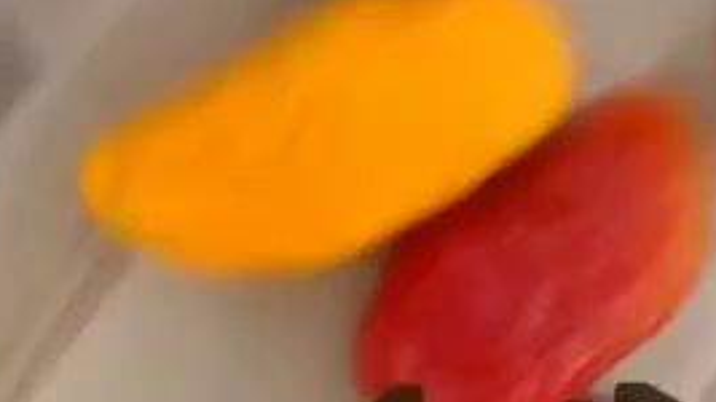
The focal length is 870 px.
What depth does the camera see pixel (599, 357) at? Use a full sentence.
Judging by eye, pixel (599, 357) is 22.1 cm from the camera.
which is deeper pixel (213, 309) or pixel (363, 138)
Use a full sentence.
Comparing how far pixel (213, 309) and pixel (363, 138) are from the camera, the farther is pixel (213, 309).
How far is pixel (100, 159) from where the picture was taken? Use a full sentence.
Pixel (100, 159) appears at a camera distance of 19.8 cm.
How far away does pixel (711, 304) sit from the point where this was shot? Use a full sentence.
Along the camera's viewing axis, pixel (711, 304) is 29.0 cm out.
Let me check the distance from pixel (711, 304) to pixel (213, 309). Use a full sentence.
The segment joining pixel (711, 304) and pixel (213, 309) has a length of 17.0 cm.
What is the distance between pixel (599, 357) and pixel (363, 138), measured point to point? Use a full sentence.
A straight line from pixel (599, 357) to pixel (363, 138) would be 8.6 cm long.
I'm checking: pixel (25, 234) further than 50 cm from the camera? Reply YES or NO.
NO
